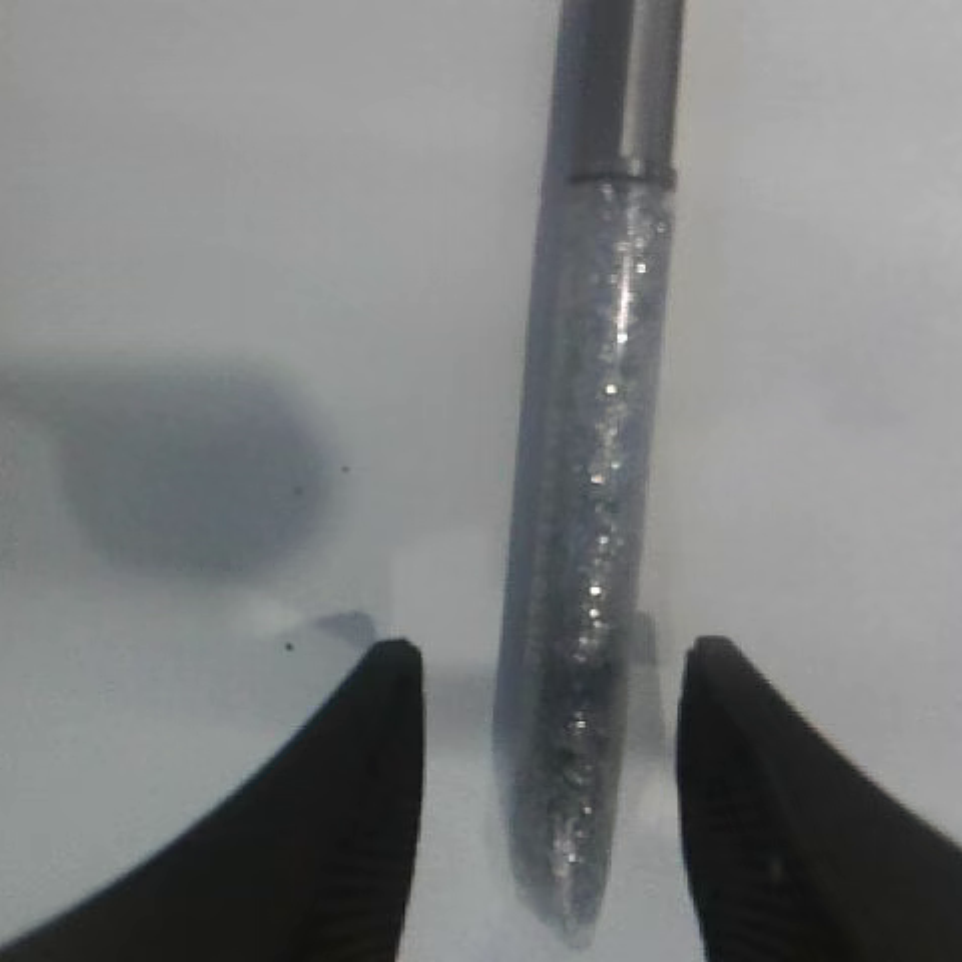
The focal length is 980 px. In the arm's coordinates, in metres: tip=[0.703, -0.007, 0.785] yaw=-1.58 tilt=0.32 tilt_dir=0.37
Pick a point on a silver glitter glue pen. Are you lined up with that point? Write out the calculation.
Silver glitter glue pen: at (592, 522)
Spot straight below the gripper: (558, 681)
Gap right in the image ≈ 0.004 m
Gap up in the image ≈ 0.021 m
Image right, in the arm's axes = (cos(yaw), sin(yaw)) = (cos(-1.58), sin(-1.58)) = (-0.009, -1.000)
Image up, in the arm's axes = (-sin(yaw), cos(yaw)) = (1.000, -0.009)
Move = gap right × image right + gap up × image up = 0.004 × (-0.009, -1.000) + 0.021 × (1.000, -0.009) = (0.021, -0.004) m
Target = tip + move = (0.703, -0.007) + (0.021, -0.004) = (0.724, -0.011) m
Distance to move = √(0.021² + (-0.004)²) = 0.021 m
Lined up (within 0.02 m)? 0.021 ≥ 0.02, so no
